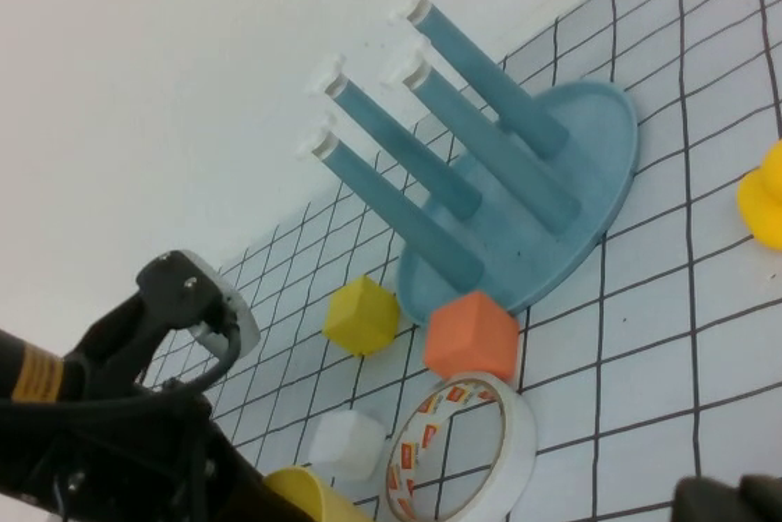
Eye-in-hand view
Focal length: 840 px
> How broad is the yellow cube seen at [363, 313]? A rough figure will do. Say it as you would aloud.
five centimetres
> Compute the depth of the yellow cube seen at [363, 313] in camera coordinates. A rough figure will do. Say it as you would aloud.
forty-seven centimetres
